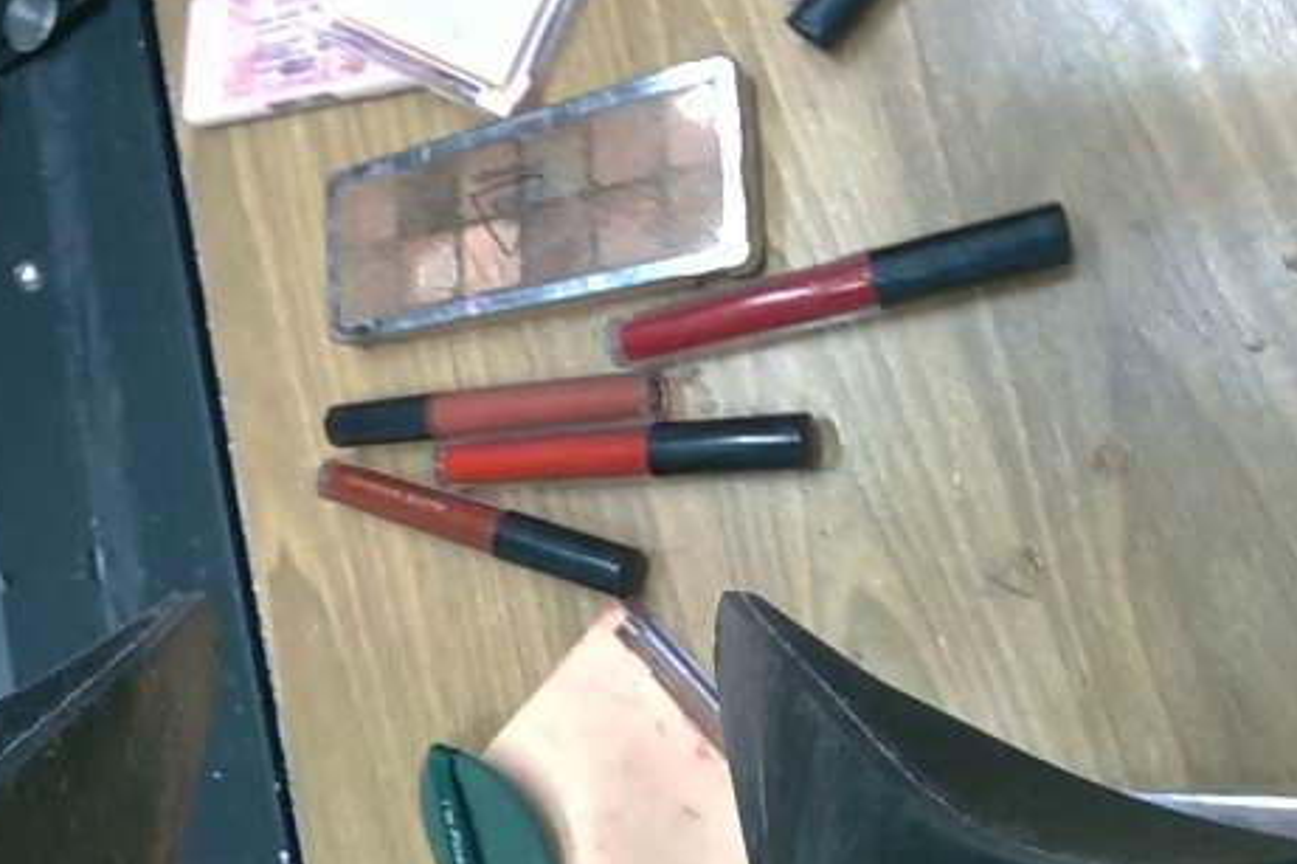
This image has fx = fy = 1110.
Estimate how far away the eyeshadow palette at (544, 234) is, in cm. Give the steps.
Real size ≈ 5.1 cm
Edge pixels: (523, 118), (557, 303)
Apparent size = √((557 − 523)² + (303 − 118)²) = 188 px
Distance = focal length × real size ÷ apparent size = 1110 × 5.1 ÷ 188 = 30.1 cm
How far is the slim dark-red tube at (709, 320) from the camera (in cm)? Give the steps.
Real size ≈ 6.2 cm
Edge pixels: (617, 344), (871, 280)
Apparent size = √((871 − 617)² + (344 − 280)²) = 262 px
Distance = focal length × real size ÷ apparent size = 1110 × 6.2 ÷ 262 = 26.3 cm
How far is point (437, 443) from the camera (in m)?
0.311
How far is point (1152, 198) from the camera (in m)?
0.218
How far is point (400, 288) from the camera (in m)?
0.312
